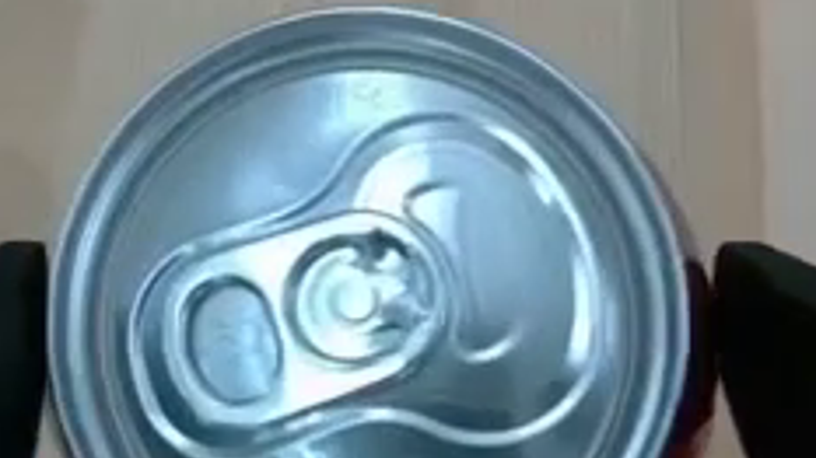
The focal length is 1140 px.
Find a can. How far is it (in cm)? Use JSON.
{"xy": [383, 382], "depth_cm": 9.2}
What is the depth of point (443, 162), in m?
0.098
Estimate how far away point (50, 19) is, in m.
0.253
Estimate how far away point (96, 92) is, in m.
0.244
